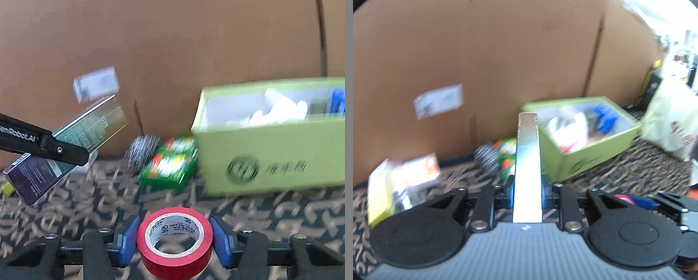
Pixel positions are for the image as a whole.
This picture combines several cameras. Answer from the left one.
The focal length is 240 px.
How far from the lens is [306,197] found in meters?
0.24

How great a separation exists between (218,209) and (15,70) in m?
0.43

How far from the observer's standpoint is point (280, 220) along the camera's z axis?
222 mm

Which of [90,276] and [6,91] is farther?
[6,91]

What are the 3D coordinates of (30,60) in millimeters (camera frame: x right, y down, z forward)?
(-257, -151, 377)

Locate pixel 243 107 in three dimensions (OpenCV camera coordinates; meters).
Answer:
(0.113, -0.053, 0.378)

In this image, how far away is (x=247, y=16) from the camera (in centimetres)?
33.4

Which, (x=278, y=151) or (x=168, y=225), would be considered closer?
(x=168, y=225)

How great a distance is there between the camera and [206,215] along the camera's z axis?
0.828ft

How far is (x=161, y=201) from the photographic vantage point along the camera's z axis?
0.29 m

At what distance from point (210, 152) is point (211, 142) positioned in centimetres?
1.1

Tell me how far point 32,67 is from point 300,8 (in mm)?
471

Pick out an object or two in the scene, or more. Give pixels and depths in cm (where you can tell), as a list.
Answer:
- red tape roll (175, 244): 22.0 cm
- silvery box (91, 126)
- green box (301, 149): 23.5 cm
- steel scourer (142, 150): 35.4 cm

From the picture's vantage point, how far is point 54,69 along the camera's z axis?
0.38 meters

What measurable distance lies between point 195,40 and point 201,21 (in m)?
0.03

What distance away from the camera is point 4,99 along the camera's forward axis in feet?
1.35

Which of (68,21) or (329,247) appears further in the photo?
(68,21)

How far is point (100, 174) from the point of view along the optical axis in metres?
0.38
